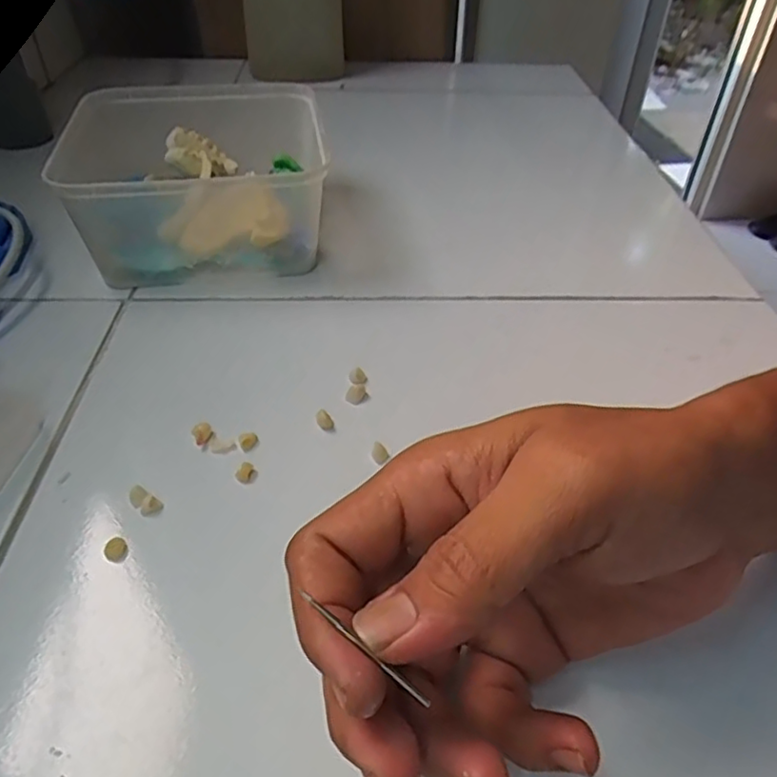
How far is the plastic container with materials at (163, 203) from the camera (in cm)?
42.5
